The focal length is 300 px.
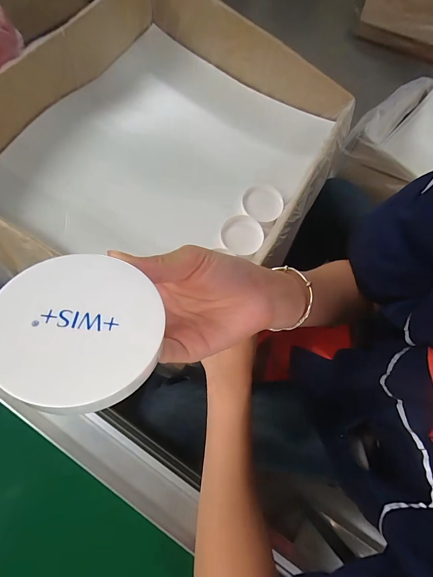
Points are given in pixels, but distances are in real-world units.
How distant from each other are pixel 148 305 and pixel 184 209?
459 millimetres

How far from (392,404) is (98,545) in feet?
1.807

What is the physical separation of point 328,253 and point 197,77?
51.7 centimetres

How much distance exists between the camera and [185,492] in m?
0.330

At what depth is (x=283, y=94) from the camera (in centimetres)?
60.9

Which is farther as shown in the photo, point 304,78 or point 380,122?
point 380,122

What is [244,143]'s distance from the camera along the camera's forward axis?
61.7cm

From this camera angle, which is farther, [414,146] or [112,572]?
[414,146]

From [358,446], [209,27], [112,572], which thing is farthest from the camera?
[209,27]

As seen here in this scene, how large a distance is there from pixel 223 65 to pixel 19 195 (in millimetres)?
476

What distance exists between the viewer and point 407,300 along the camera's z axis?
288 mm

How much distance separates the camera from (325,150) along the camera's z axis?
0.496 meters

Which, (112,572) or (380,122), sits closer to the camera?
(112,572)

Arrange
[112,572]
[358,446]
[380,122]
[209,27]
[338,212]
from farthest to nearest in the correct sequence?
[380,122] > [338,212] > [209,27] > [112,572] > [358,446]

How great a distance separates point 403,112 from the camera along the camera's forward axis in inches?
35.72

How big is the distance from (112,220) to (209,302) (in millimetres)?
374

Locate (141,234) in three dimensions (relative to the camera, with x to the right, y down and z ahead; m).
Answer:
(-0.130, -0.094, 0.543)

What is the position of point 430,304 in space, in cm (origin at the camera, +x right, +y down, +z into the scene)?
(19.9, 1.5, 26.9)

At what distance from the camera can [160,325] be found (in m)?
0.153

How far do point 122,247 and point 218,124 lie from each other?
32.5cm

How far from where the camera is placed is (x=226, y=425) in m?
0.322

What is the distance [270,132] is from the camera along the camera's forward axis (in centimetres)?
60.9

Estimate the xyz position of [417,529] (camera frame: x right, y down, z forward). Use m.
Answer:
(0.141, 0.169, 0.201)
